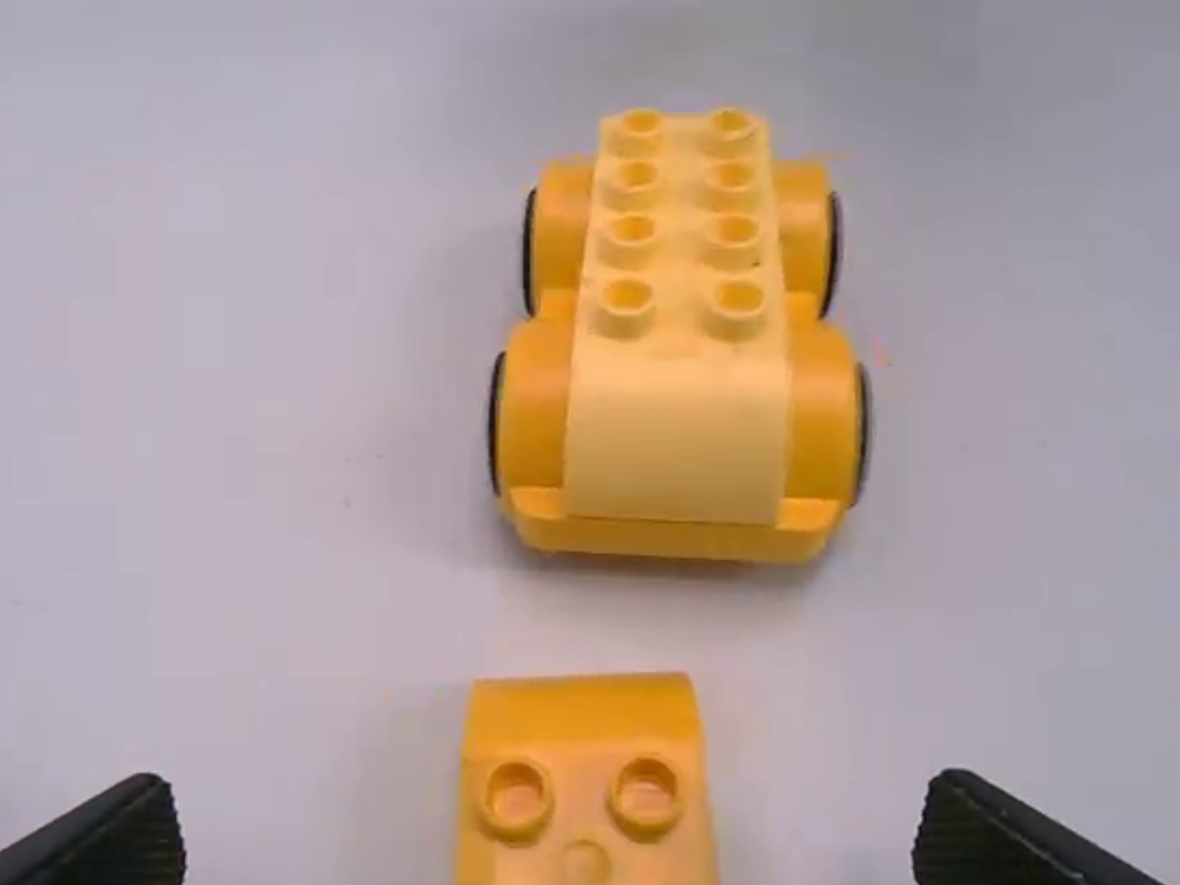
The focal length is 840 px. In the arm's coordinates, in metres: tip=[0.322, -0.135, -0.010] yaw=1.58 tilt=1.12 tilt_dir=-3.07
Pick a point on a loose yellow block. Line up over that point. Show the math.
Loose yellow block: at (584, 851)
Going straight down, the gripper lands at: (561, 839)
Error right in the image ~ 0.003 m
Error up in the image ~ -0.002 m
Image right, in the arm's axes = (cos(yaw), sin(yaw)) = (cos(1.58), sin(1.58)) = (-0.009, 1.000)
Image up, in the arm's axes = (-sin(yaw), cos(yaw)) = (-1.000, -0.009)
Move = error right * image right + error up * image up = 0.003 * (-0.009, 1.000) + (-0.002) * (-1.000, -0.009) = (0.002, 0.003) m
New position = tip + move = (0.322, -0.135) + (0.002, 0.003) = (0.324, -0.132) m
Distance to move = sqrt(0.002**2 + 0.003**2) = 0.004 m
Lined up before the move (within 0.02 m)? 0.004 < 0.02, so yes
